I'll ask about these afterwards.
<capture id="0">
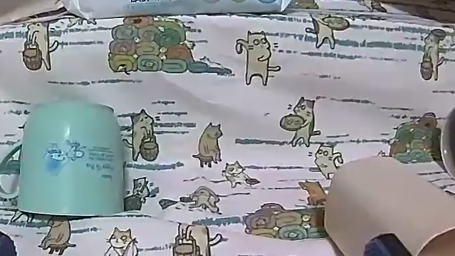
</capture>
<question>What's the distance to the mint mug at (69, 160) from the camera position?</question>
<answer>around 0.300 metres</answer>
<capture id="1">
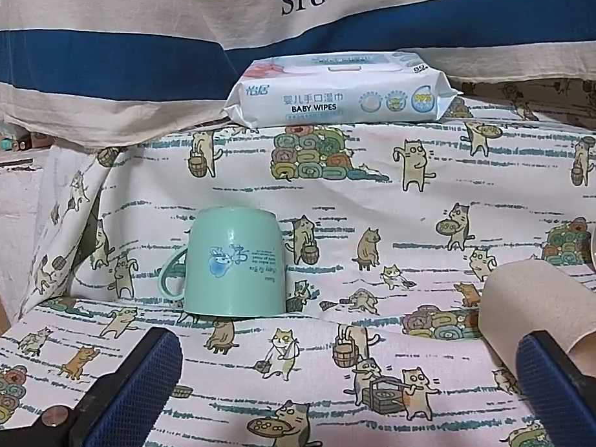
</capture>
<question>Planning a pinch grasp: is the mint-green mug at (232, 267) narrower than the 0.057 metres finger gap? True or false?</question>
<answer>false</answer>
